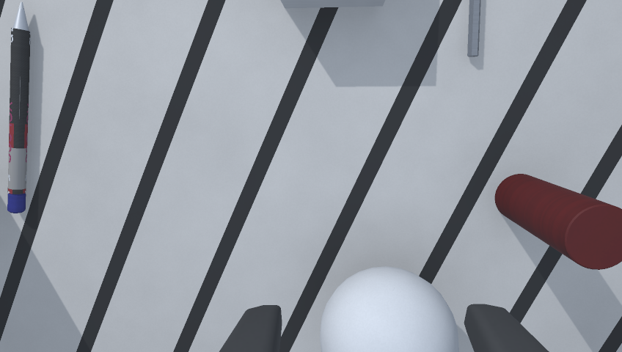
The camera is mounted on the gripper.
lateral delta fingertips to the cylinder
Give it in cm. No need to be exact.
Right by 8cm.
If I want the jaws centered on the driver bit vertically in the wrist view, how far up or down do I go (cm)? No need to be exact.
Up by 3cm.
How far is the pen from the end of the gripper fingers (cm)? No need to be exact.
23cm.
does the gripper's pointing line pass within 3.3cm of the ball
No.
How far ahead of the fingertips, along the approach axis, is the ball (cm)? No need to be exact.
7cm.
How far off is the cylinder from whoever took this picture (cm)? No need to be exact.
15cm.
